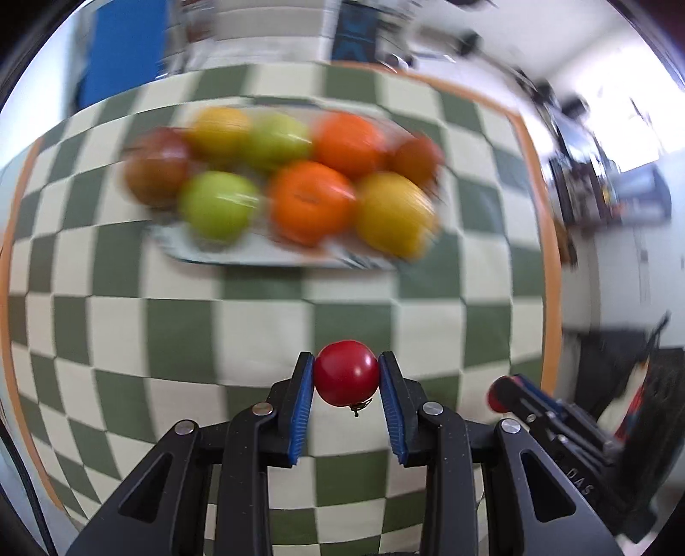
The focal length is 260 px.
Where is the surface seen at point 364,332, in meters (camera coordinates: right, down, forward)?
(0.019, 0.040, 0.248)

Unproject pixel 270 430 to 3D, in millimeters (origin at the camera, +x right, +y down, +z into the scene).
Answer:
(-22, 42, 69)

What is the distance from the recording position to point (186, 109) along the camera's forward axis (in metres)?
0.214

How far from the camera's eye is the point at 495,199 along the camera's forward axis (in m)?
0.307

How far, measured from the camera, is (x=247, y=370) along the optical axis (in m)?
0.219

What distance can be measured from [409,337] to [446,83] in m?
0.411

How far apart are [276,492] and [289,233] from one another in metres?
0.263

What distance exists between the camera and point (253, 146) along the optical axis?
18.7 cm

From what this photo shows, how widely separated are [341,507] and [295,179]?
341 millimetres

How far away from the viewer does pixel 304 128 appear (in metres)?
0.199

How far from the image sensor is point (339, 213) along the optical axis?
0.197m

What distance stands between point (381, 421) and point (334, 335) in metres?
0.104

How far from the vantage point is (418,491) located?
0.251 metres

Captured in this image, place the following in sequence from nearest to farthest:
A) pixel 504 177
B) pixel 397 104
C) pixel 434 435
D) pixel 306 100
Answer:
1. pixel 434 435
2. pixel 306 100
3. pixel 397 104
4. pixel 504 177

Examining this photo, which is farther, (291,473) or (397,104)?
(397,104)

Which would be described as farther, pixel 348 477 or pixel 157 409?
pixel 348 477

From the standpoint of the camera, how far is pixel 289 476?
0.716ft

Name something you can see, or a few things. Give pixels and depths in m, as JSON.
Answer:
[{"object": "fruit plate", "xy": [274, 261], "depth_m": 0.209}, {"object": "checkered worktop", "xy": [256, 324], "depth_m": 0.225}]
